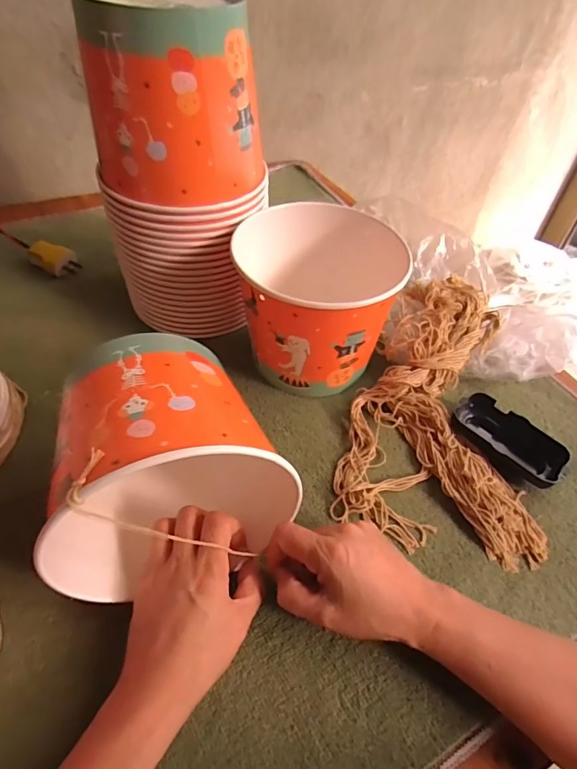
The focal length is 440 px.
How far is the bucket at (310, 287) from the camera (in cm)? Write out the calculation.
Endpoints: (321, 202), (321, 397)
Physical span ≈ 20.4 cm
Span in pixels = 397 − 202 = 195 px
Distance = focal length × physical span / span in pixels = 440 × 20.4 / 195 = 46.0 cm
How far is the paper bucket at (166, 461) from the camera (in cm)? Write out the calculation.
Endpoints: (130, 334), (130, 600)
Physical span ≈ 19.6 cm
Span in pixels = 600 − 334 = 266 px
Distance = focal length × physical span / span in pixels = 440 × 19.6 / 266 = 32.4 cm
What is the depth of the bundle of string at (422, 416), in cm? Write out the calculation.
Endpoints: (414, 283), (414, 552)
Physical span ≈ 28.1 cm
Span in pixels = 552 − 283 = 269 px
Distance = focal length × physical span / span in pixels = 440 × 28.1 / 269 = 46.0 cm
